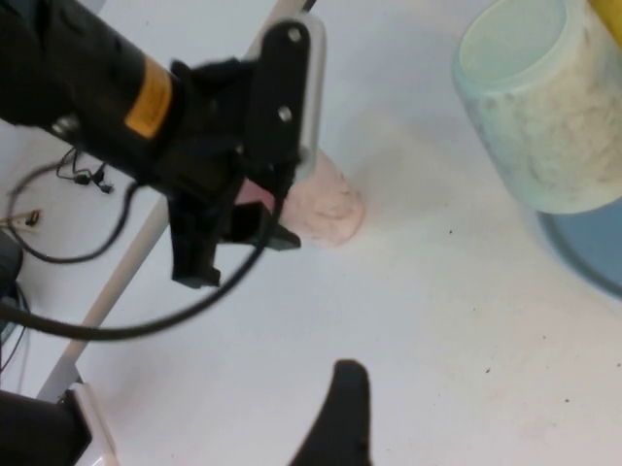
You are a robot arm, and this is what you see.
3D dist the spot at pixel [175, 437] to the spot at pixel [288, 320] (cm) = 14.1
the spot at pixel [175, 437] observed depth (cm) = 49.4
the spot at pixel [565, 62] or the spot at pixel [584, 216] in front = spot at pixel [565, 62]
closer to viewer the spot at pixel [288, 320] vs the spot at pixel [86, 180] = spot at pixel [288, 320]
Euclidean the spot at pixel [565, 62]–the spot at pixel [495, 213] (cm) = 17.1
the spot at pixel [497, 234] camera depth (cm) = 38.4
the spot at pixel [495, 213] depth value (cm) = 39.2
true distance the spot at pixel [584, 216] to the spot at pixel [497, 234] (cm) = 5.4
